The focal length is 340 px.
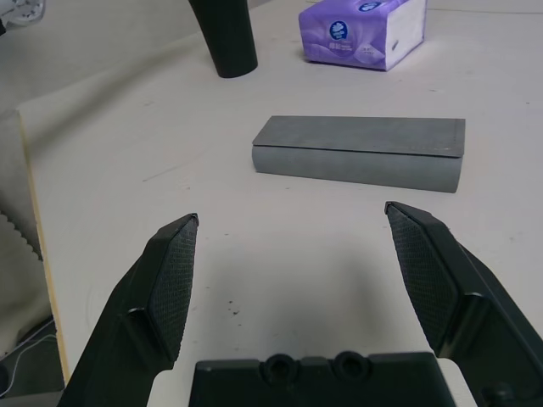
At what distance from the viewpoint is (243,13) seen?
1.367 ft

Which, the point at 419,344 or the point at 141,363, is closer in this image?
the point at 141,363

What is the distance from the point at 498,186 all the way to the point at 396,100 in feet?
0.467

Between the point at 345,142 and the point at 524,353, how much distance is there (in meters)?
0.200

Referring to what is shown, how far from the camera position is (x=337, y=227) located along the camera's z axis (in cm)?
22.5

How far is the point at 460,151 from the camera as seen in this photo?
0.210m

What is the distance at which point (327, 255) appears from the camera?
210 mm

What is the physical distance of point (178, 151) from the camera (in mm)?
348

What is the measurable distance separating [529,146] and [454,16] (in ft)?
0.985

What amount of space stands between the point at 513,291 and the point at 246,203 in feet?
0.581

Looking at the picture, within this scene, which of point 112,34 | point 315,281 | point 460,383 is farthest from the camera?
point 112,34

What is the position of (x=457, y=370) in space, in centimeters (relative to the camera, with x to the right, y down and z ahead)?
(8.3, 7.2, 14.3)

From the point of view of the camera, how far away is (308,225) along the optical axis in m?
0.233

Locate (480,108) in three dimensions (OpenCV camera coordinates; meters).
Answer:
(0.186, -0.083, 0.287)

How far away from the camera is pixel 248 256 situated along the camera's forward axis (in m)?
0.224

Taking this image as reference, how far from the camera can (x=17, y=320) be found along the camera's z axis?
113.7cm

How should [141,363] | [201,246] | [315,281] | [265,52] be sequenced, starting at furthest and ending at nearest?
[265,52], [201,246], [315,281], [141,363]

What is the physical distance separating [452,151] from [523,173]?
0.056 metres

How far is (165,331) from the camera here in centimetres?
8.8

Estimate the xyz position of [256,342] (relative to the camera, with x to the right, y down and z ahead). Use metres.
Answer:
(-0.005, 0.074, 0.178)

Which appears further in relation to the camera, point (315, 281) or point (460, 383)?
point (315, 281)

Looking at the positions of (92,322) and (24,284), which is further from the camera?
(24,284)

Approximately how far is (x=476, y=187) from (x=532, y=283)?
0.250 feet
